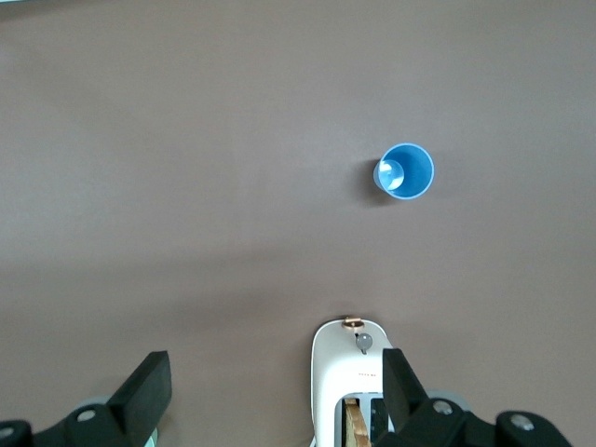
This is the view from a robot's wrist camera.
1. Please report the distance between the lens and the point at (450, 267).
62.9 cm.
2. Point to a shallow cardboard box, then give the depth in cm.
Not visible.
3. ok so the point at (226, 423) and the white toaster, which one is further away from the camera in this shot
The point at (226, 423).
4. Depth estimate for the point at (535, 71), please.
60.2 cm.
